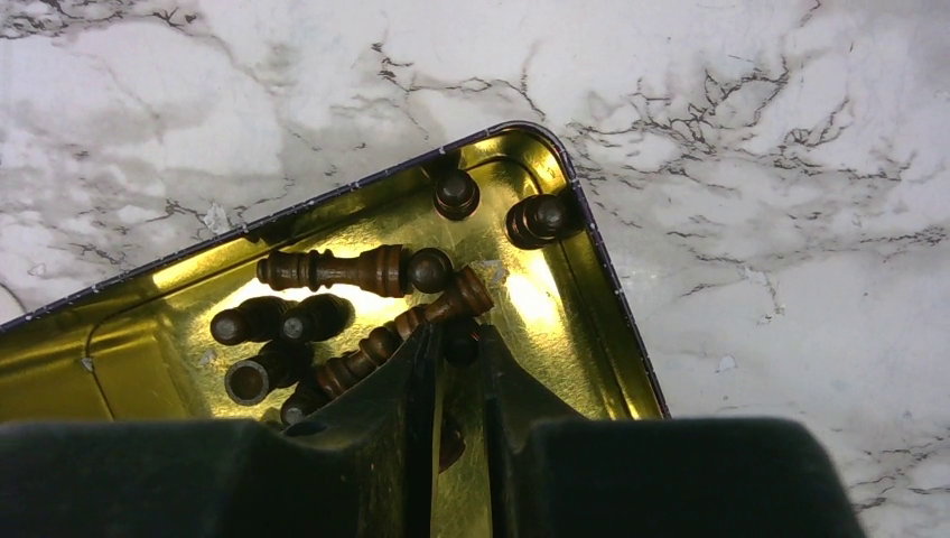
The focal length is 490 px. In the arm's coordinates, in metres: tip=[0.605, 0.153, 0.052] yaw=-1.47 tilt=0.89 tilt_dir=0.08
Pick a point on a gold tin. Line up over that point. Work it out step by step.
Gold tin: at (110, 358)
Where the gripper would land: (460, 331)
Error right in the image ≈ -0.124 m
Error up in the image ≈ -0.011 m
Image right, in the arm's axes = (cos(yaw), sin(yaw)) = (cos(-1.47), sin(-1.47)) = (0.101, -0.995)
Image up, in the arm's axes = (-sin(yaw), cos(yaw)) = (0.995, 0.101)
Move = error right · image right + error up · image up = -0.124 · (0.101, -0.995) + (-0.011) · (0.995, 0.101) = (-0.023, 0.122) m
New position = tip + move = (0.605, 0.153) + (-0.023, 0.122) = (0.582, 0.275) m
Distance to move = √((-0.023)² + 0.122²) = 0.124 m
Lined up before the move (within 0.02 m)? 0.124 ≥ 0.02, so no
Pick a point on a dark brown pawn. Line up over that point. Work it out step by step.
Dark brown pawn: at (249, 322)
Where the gripper would land: (460, 331)
Error right in the image ≈ -0.064 m
Error up in the image ≈ 0.003 m
Image right, in the arm's axes = (cos(yaw), sin(yaw)) = (cos(-1.47), sin(-1.47)) = (0.101, -0.995)
Image up, in the arm's axes = (-sin(yaw), cos(yaw)) = (0.995, 0.101)
Move = error right · image right + error up · image up = -0.064 · (0.101, -0.995) + 0.003 · (0.995, 0.101) = (-0.003, 0.064) m
New position = tip + move = (0.605, 0.153) + (-0.003, 0.064) = (0.602, 0.217) m
Distance to move = √((-0.003)² + 0.064²) = 0.064 m
Lined up before the move (within 0.02 m)? 0.064 ≥ 0.02, so no
